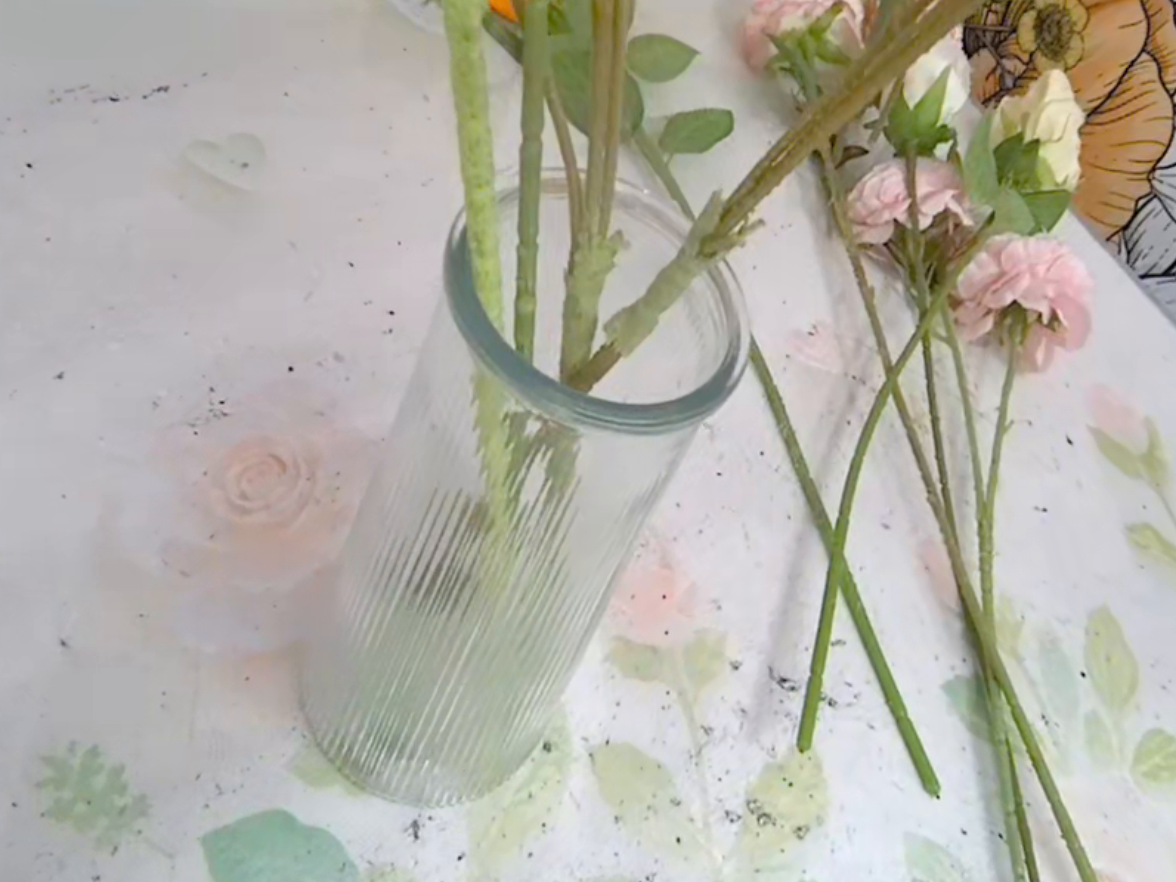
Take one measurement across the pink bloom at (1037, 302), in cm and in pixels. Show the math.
True size ≈ 7.2 cm
Edges: (953, 302), (1091, 302)
Size in the image = 1091 - 953 = 138 px
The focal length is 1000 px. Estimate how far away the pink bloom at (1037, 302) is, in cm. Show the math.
Distance from the camera = focal length · true size / size in the image = 1000 · 7.2 / 138 = 52.2 cm
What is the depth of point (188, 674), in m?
0.325
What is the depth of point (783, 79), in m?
0.653
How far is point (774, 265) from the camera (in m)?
0.551
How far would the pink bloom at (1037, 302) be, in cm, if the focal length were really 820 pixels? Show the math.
Distance from the camera = focal length · true size / size in the image = 820 · 7.2 / 138 = 42.8 cm
